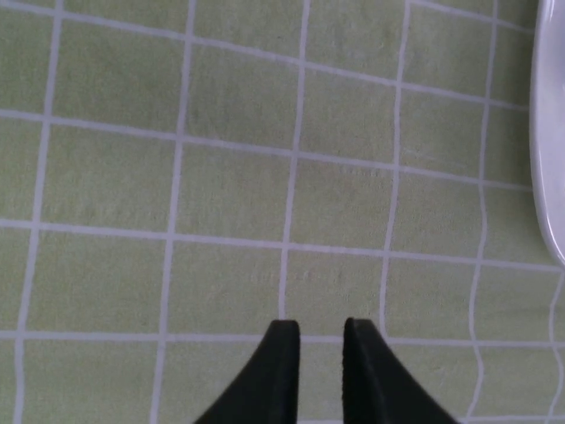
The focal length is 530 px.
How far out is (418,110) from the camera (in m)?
0.235

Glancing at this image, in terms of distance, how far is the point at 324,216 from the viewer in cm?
22.2

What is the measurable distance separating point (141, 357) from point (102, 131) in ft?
0.279

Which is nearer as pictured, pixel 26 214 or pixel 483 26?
pixel 26 214

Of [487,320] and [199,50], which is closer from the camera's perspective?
[199,50]

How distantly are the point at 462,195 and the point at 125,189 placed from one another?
0.147 metres

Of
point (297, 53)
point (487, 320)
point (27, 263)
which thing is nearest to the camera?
point (27, 263)

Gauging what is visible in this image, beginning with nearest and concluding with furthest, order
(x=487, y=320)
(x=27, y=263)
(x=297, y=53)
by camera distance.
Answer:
(x=27, y=263) < (x=297, y=53) < (x=487, y=320)

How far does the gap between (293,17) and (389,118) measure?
5.9 cm

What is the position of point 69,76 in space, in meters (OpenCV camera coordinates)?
(-0.076, -0.048, 0.195)

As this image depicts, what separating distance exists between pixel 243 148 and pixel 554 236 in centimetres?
14.3

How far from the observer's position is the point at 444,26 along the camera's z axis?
9.43 inches

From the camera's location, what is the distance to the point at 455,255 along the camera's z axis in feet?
0.786

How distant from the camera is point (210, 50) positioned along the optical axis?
0.210 m

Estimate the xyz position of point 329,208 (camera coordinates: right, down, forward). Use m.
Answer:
(0.020, -0.001, 0.223)

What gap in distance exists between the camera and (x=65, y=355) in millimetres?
193

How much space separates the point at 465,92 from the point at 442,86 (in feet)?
0.039

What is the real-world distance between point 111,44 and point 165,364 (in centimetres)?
12.1

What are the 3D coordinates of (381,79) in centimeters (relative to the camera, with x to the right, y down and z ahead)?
(4.3, -5.8, 23.0)

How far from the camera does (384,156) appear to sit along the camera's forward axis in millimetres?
230

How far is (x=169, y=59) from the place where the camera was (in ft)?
0.674

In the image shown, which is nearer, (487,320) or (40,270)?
(40,270)

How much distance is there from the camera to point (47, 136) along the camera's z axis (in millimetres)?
193
